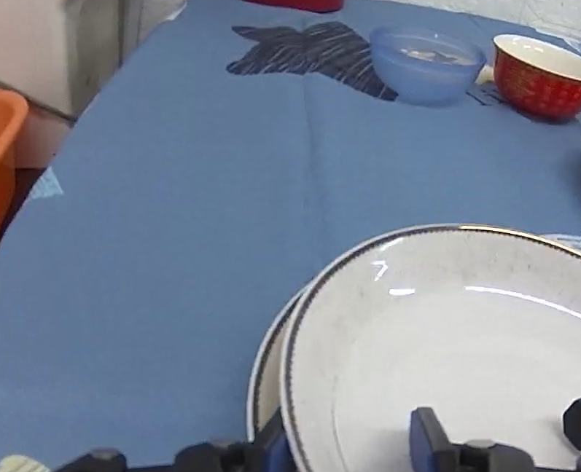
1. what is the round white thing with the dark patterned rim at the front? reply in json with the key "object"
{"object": "plate"}
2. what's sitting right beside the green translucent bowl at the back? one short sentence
the translucent bowl is actually blue, and a red bowl is beside it.
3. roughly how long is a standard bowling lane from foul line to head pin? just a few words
about 60 feet
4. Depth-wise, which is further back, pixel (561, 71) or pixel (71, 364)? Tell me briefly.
Of pixel (561, 71) and pixel (71, 364), the more distant from the viewpoint is pixel (561, 71).
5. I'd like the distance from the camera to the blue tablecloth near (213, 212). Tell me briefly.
The estimated depth of the blue tablecloth near (213, 212) from the camera is 11.8 inches.
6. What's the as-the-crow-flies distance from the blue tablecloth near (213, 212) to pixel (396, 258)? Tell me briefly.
Straight-line distance, the blue tablecloth near (213, 212) to pixel (396, 258): 5.1 inches.
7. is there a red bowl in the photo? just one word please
yes
